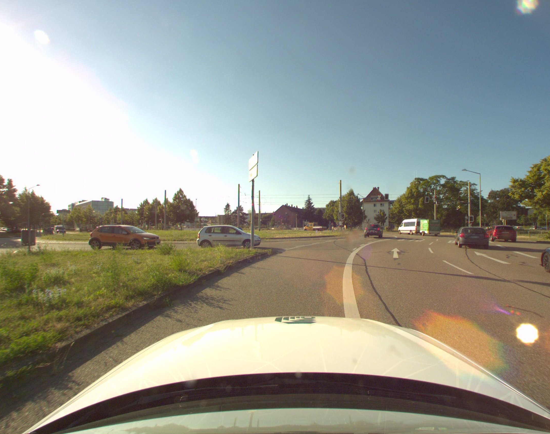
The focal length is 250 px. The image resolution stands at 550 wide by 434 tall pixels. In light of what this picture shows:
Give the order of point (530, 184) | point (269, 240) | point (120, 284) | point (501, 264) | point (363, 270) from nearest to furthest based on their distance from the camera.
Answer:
point (120, 284) < point (363, 270) < point (501, 264) < point (269, 240) < point (530, 184)

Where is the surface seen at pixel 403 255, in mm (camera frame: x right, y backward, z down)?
(6432, -11897, 1922)

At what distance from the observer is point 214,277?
6.90m

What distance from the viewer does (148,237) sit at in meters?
15.5

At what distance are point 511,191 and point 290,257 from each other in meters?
30.5

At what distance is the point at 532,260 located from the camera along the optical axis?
10649mm

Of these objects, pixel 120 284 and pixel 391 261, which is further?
pixel 391 261

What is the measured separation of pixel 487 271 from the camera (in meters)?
8.09

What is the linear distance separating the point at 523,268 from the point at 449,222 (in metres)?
68.3

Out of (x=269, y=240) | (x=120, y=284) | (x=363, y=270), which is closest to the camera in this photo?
(x=120, y=284)

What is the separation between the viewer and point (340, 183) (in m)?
40.2

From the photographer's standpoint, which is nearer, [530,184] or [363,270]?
[363,270]

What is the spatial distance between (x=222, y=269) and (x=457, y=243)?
738 inches

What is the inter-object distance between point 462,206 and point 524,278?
64735 millimetres

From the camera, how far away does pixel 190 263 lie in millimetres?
6984

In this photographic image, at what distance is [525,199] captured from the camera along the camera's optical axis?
84.7 ft

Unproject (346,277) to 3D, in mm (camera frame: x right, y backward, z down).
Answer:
(2087, -7070, 1743)

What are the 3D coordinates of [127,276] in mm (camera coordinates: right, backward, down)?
(-3356, -5909, 1361)

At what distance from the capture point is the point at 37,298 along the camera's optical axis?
4.31 metres

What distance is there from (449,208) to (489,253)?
5814 cm

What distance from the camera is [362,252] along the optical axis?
13603 millimetres

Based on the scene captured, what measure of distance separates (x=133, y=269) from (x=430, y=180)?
64.6 m
